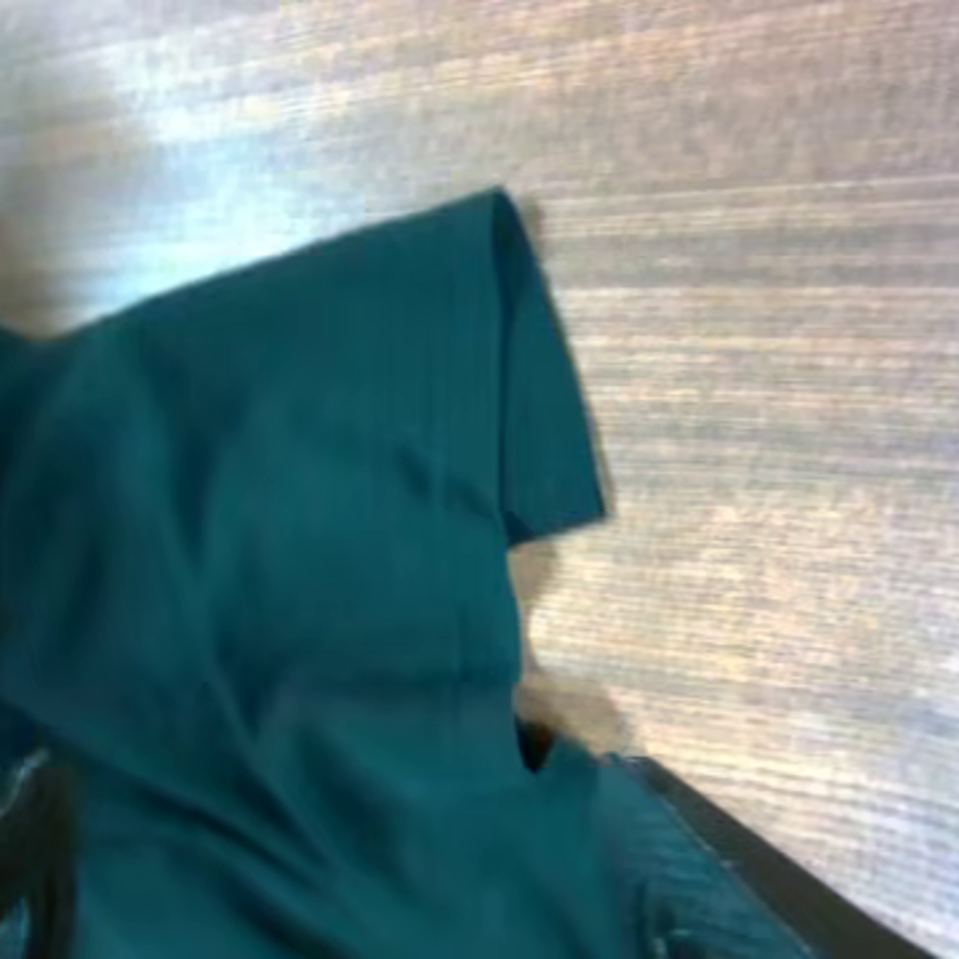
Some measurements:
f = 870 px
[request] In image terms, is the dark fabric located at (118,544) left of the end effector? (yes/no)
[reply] Yes.
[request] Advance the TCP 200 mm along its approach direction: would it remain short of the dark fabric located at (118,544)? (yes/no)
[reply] No.
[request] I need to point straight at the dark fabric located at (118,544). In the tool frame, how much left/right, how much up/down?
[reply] 74 mm left and 57 mm down.
